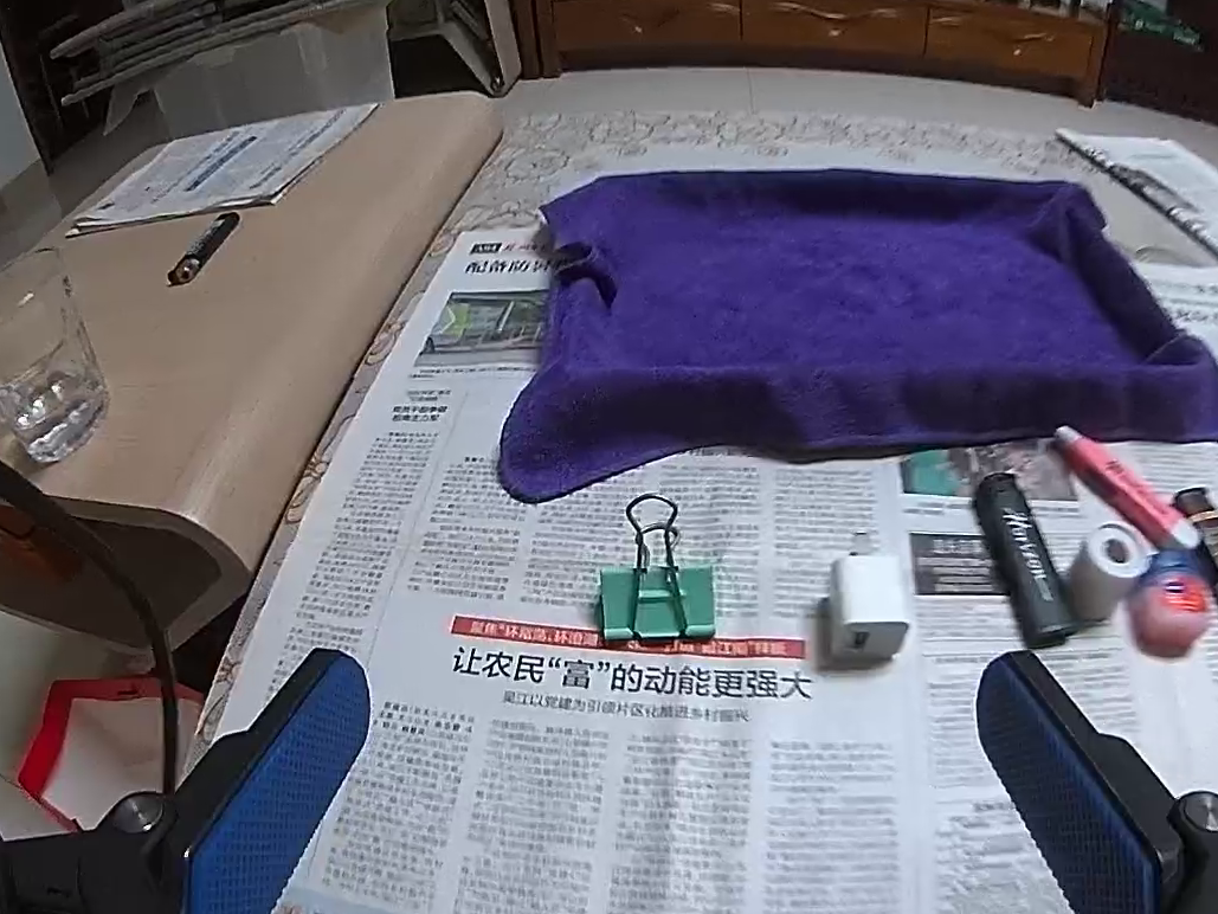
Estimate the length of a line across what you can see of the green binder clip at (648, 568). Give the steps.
Physical size ≈ 3.9 cm
Endpoints: (605, 568), (713, 568)
Size in the image = 713 - 605 = 108 px
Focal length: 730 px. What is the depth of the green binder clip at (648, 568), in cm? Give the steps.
Depth = focal length · physical size / size in the image = 730 · 3.9 / 108 = 26.4 cm
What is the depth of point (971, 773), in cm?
21.8
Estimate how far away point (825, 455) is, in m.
0.322
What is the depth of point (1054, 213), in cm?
43.2
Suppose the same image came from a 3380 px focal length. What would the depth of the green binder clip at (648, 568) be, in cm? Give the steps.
Depth = focal length · physical size / size in the image = 3380 · 3.9 / 108 = 122.1 cm
